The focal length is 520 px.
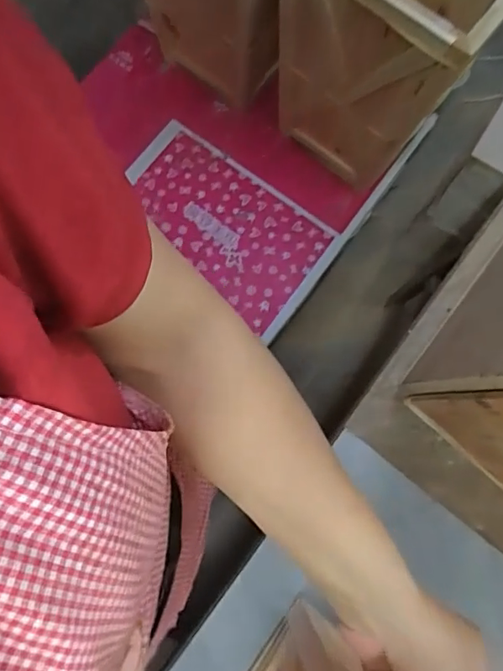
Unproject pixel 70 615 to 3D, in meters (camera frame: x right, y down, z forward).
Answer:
(-0.056, 0.085, 0.170)

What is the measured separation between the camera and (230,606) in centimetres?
61.0

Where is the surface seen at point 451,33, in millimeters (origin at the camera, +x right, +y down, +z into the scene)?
(213, -322, 517)

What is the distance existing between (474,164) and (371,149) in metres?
0.235

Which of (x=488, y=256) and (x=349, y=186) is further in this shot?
(x=349, y=186)

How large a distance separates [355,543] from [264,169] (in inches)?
34.24

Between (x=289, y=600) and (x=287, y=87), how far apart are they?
74.7 centimetres

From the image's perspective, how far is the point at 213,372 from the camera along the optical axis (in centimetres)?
29.8

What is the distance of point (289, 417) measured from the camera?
31.6 cm

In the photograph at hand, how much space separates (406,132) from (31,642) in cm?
72.8

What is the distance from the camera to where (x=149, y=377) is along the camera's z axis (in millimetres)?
290

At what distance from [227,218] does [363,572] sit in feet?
2.349

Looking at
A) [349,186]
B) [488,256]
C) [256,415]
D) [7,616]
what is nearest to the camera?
[7,616]

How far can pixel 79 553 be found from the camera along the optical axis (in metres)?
0.172

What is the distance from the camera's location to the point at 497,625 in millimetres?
655

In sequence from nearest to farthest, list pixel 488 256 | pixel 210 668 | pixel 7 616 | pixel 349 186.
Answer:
pixel 7 616 → pixel 210 668 → pixel 488 256 → pixel 349 186

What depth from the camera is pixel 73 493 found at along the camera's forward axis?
0.545 feet

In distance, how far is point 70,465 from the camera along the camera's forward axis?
0.540ft

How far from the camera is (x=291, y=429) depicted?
31.5 centimetres

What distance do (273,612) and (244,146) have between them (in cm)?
82.3

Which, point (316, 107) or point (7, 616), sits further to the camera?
point (316, 107)

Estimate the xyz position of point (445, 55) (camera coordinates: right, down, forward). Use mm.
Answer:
(216, -312, 543)

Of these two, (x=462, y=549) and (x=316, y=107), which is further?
(x=316, y=107)
